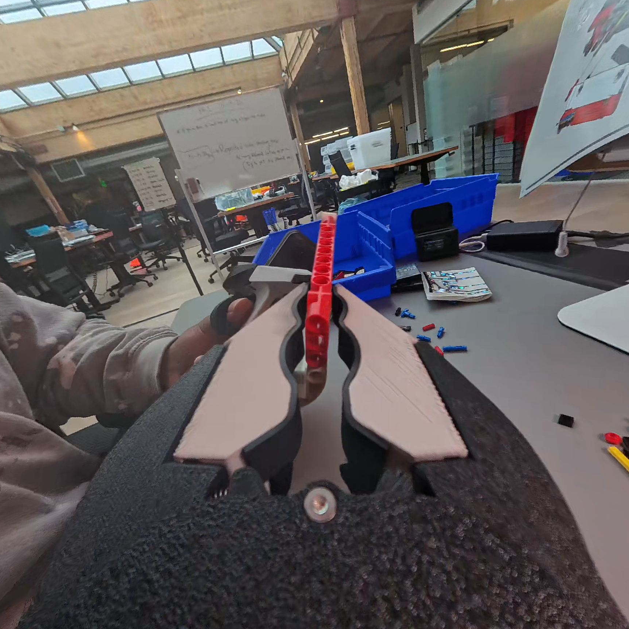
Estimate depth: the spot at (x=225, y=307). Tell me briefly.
Looks like 26.1 centimetres.

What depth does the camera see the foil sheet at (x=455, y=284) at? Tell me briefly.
Maybe 42.1 centimetres.

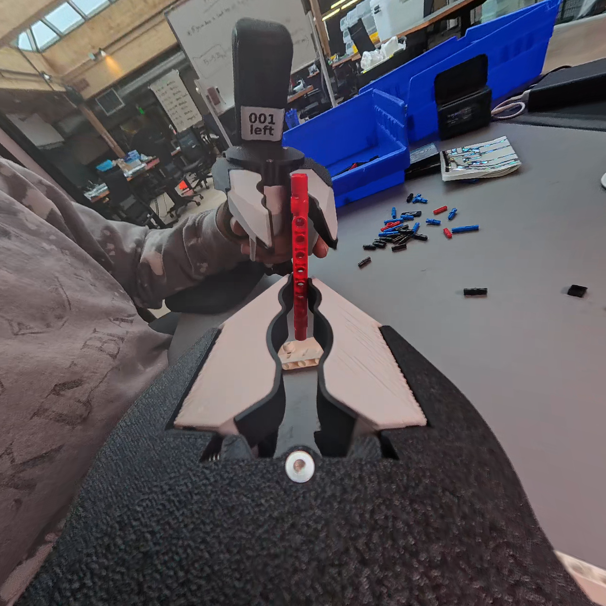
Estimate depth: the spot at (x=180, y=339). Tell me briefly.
Looks like 33.8 centimetres.

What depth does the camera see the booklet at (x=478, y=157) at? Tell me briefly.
Maybe 34.0 centimetres.

